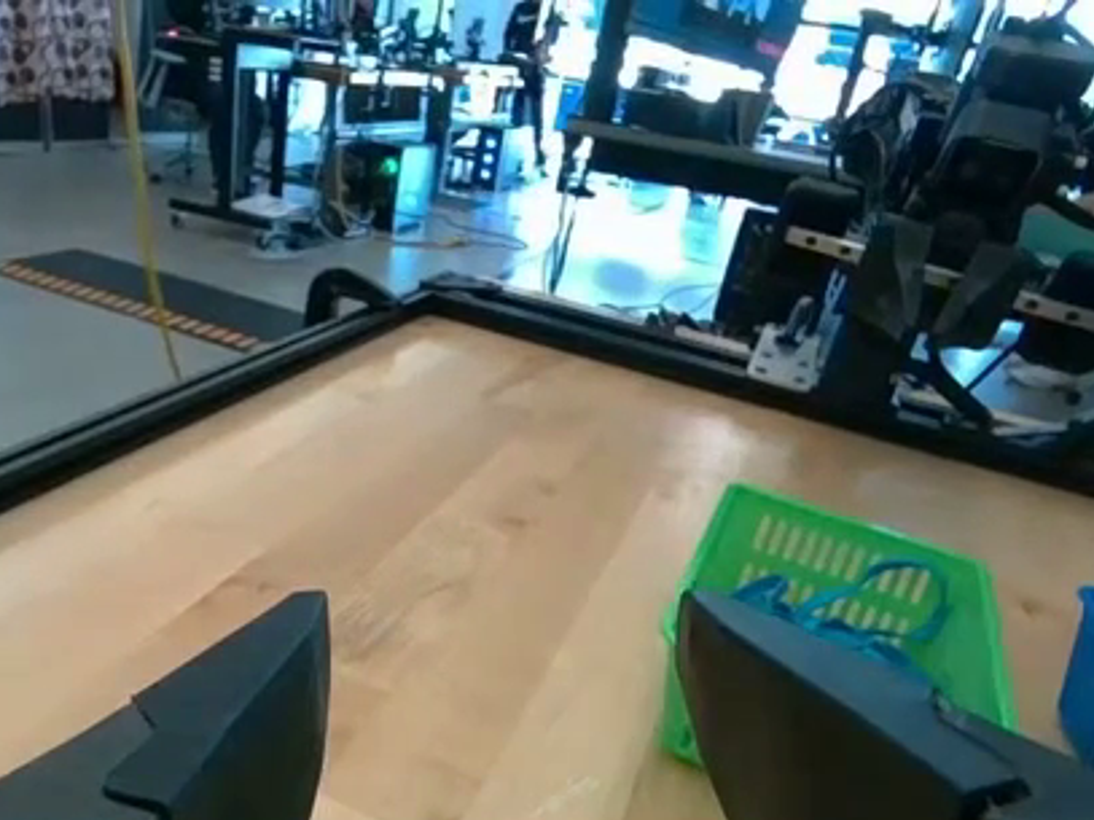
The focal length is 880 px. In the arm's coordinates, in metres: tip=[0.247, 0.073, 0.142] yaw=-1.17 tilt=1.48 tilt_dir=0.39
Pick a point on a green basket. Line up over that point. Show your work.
Green basket: pixel (821, 606)
Where the gripper would land: below the picture
Gap right in the picture ≈ 0.187 m
Gap up in the picture ≈ 0.242 m
Picture right, in the arm's axes = (cos(yaw), sin(yaw)) = (cos(-1.17), sin(-1.17)) = (0.390, -0.921)
Picture up, in the arm's axes = (-sin(yaw), cos(yaw)) = (0.921, 0.390)
Move = gap right × picture right + gap up × picture up = 0.187 × (0.390, -0.921) + 0.242 × (0.921, 0.390) = (0.296, -0.078) m
Goal = tip + move = (0.247, 0.073) + (0.296, -0.078) = (0.543, -0.005) m
Distance to move = √(0.296² + (-0.078)²) = 0.306 m
Already lined up (within 0.02 m)? 0.306 ≥ 0.02, so no
